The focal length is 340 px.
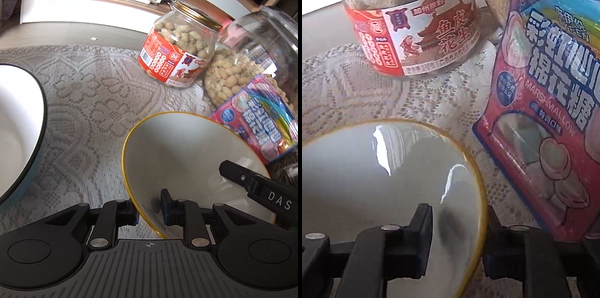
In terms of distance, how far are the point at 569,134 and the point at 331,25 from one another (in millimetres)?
1387

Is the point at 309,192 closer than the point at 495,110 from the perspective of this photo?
Yes

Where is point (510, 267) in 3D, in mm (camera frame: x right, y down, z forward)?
(16, 33, 91)

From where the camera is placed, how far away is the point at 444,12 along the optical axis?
26.2 centimetres

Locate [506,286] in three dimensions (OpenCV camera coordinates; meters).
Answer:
(0.031, 0.077, 0.179)

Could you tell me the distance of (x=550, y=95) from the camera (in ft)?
0.593

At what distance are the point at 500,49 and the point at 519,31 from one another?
0.074 feet

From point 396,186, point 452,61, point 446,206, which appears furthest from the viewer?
point 452,61

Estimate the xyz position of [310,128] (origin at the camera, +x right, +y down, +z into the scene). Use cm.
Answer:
(-13.0, -1.8, 29.8)

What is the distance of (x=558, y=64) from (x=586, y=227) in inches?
3.48

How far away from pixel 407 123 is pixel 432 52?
145 millimetres

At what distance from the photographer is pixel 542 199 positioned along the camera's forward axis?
7.94 inches

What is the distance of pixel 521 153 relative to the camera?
0.698 ft

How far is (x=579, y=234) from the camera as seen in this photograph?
0.178 meters

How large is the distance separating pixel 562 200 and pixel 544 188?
0.052ft

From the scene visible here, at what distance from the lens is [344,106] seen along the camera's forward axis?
1.010ft

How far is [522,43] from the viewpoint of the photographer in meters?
0.195

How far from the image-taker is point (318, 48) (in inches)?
47.99

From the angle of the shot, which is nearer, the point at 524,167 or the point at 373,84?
the point at 524,167

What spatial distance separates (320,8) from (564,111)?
61.93 inches

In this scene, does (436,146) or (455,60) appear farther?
(455,60)

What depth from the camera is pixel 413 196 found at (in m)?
0.161

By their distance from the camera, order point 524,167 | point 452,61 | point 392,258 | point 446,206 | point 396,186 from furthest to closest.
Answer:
point 452,61 → point 524,167 → point 396,186 → point 446,206 → point 392,258
